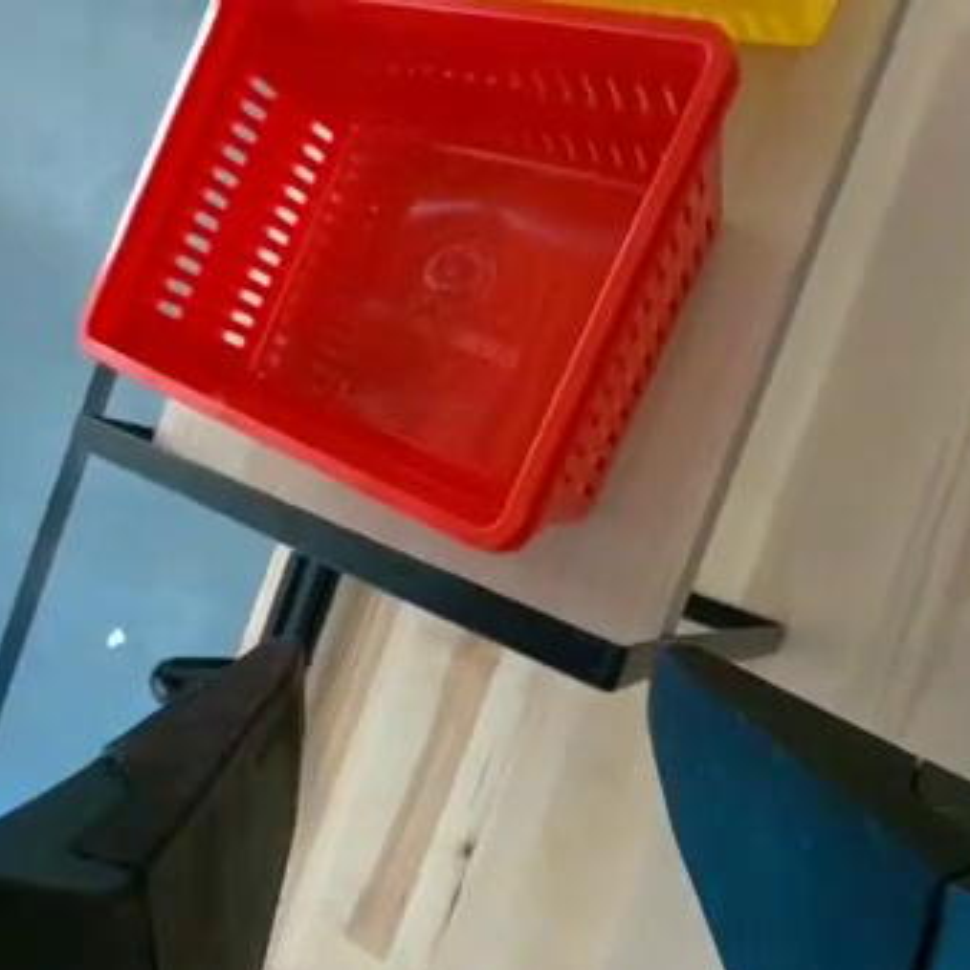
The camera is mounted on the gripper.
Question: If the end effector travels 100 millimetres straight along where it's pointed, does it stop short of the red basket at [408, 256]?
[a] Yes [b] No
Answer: [a]

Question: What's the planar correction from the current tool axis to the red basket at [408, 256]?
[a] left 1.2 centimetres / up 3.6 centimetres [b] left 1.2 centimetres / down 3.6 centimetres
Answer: [a]

